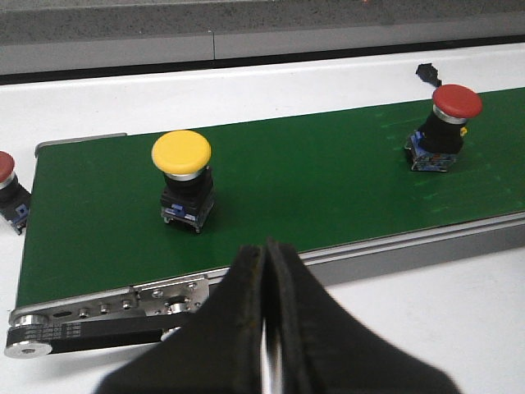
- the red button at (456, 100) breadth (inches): 1.3
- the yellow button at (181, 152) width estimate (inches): 1.5
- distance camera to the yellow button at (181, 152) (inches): 10.1
